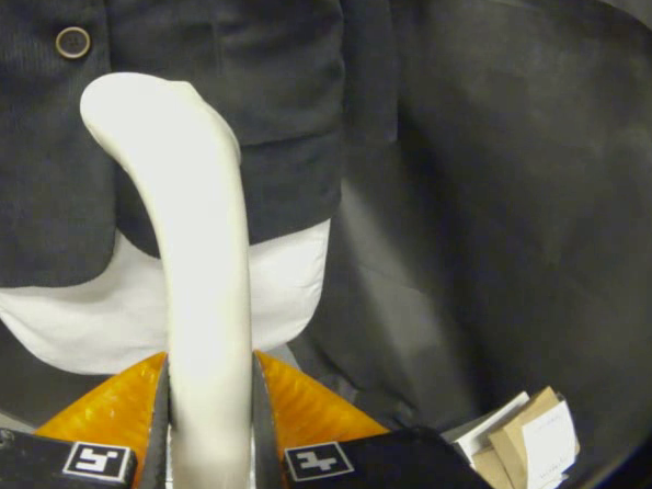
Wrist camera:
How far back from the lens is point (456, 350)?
Approximately 765 mm
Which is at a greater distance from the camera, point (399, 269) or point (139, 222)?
Point (399, 269)
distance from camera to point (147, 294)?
Approximately 263 mm
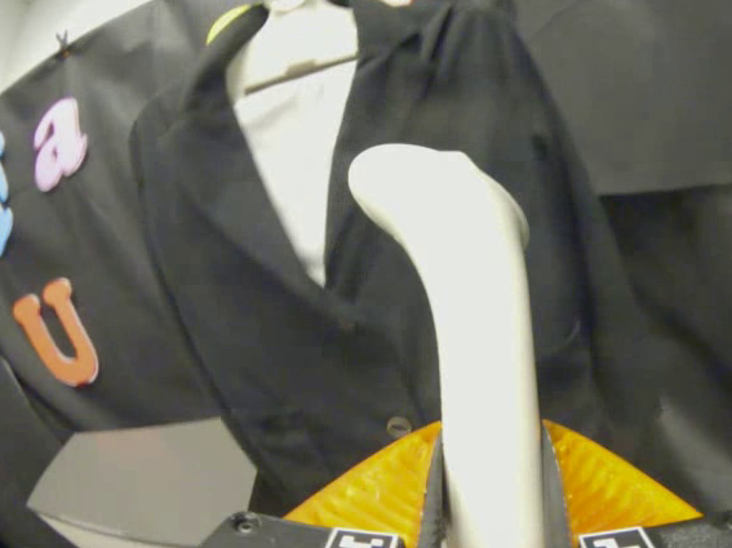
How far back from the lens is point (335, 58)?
Approximately 338 mm
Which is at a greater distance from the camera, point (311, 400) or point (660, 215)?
Point (660, 215)
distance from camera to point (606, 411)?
Approximately 341 mm
